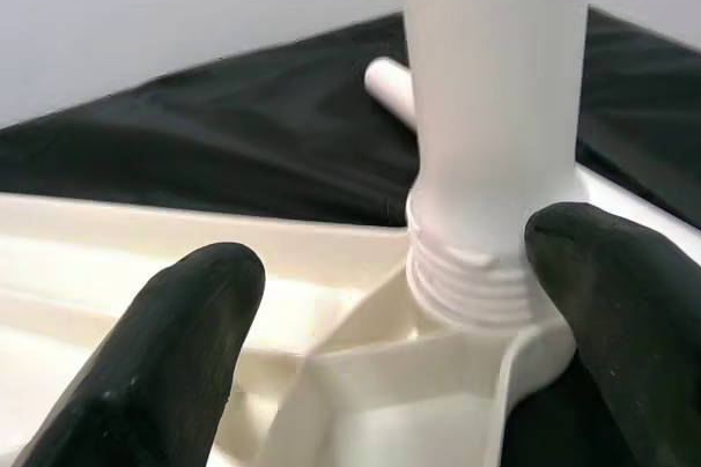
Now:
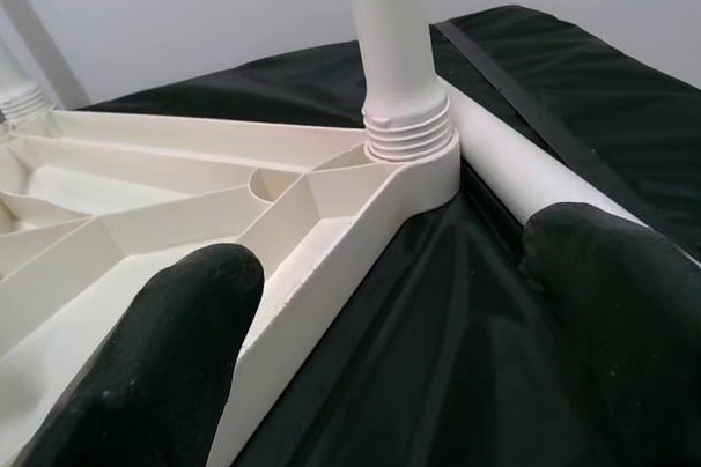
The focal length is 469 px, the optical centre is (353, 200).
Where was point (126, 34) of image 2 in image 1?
out of view
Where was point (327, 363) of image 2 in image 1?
out of view
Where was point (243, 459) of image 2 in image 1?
out of view
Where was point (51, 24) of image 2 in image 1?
out of view
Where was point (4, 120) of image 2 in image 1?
out of view
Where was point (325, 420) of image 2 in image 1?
out of view
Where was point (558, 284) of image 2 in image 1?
on the gripper
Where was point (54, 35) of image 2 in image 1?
out of view
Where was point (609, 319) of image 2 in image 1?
on the gripper
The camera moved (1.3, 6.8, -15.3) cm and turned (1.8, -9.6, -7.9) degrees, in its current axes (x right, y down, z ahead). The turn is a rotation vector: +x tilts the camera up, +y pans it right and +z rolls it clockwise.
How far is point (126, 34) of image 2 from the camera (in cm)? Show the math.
Same point in image 1: out of view, so can't triangulate
Estimated depth ≈ 53.5 cm
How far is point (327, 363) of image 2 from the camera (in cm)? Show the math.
Same point in image 1: out of view, so can't triangulate
Estimated depth ≈ 16.3 cm
